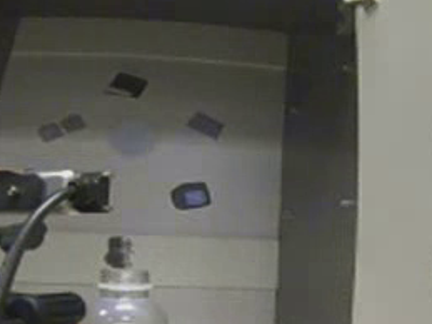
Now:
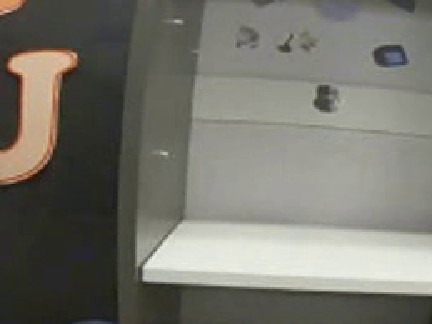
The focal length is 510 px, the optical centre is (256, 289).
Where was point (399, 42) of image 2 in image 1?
[202, 178]
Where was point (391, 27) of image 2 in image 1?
[193, 159]
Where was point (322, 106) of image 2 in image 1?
[114, 261]
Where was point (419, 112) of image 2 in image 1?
[225, 261]
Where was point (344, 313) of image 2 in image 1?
out of view
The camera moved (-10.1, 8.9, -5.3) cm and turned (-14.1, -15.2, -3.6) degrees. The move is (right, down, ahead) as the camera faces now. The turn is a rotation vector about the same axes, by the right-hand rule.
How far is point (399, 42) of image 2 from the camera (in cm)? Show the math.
In image 1: (202, 178)
Lens distortion: too large to triangulate
Depth by eye ≈ 62.3 cm
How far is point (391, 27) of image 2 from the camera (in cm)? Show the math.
In image 1: (193, 159)
Lens distortion: too large to triangulate
Depth by eye ≈ 61.5 cm
